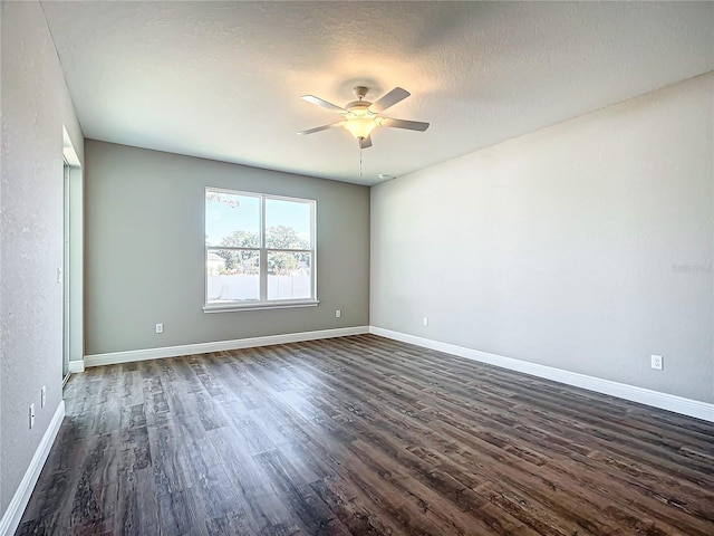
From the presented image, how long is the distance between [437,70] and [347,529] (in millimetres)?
3031

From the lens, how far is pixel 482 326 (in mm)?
4809

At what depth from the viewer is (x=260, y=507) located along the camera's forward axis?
73.8 inches

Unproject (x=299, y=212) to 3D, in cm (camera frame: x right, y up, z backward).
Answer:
(-95, 91, -621)

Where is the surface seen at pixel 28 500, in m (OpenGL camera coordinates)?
(-1.66, -1.18, -1.91)

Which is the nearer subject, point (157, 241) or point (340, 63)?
point (340, 63)

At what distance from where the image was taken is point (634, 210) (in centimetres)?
338

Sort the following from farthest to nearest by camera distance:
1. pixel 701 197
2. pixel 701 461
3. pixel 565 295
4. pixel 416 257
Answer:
pixel 416 257
pixel 565 295
pixel 701 197
pixel 701 461

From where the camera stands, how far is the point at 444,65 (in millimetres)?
2828

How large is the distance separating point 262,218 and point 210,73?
299 centimetres

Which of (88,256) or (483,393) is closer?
(483,393)

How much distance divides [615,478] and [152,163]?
5605mm

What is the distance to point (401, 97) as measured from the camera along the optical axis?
8.85 ft

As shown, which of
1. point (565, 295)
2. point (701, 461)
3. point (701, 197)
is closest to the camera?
point (701, 461)

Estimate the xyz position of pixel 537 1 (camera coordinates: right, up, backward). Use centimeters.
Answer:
(104, 153, -217)

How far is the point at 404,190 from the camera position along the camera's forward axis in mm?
6102

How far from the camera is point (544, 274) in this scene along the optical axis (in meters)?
4.11

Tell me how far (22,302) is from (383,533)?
2.10 metres

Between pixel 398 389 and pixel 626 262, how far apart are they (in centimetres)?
240

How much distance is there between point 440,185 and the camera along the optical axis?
544 cm

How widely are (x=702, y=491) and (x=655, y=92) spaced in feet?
9.93

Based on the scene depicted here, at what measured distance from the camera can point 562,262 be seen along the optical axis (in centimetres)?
394

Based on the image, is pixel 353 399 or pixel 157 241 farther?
pixel 157 241
